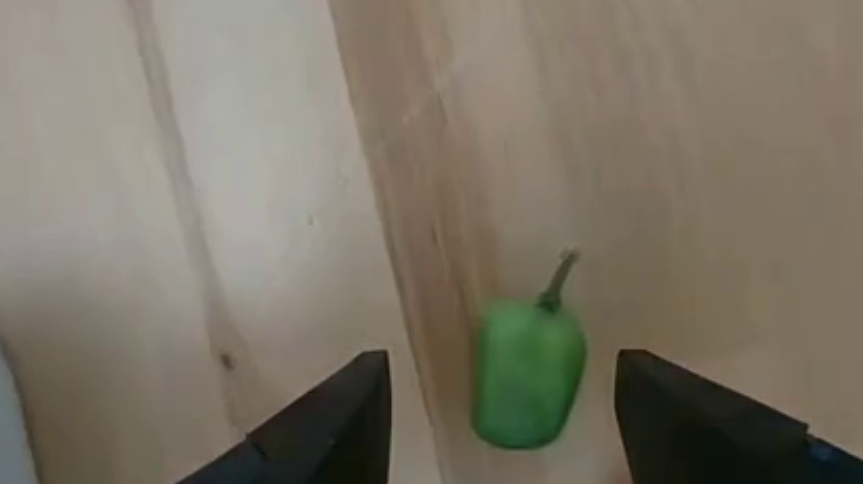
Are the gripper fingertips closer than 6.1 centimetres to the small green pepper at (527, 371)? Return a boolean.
true
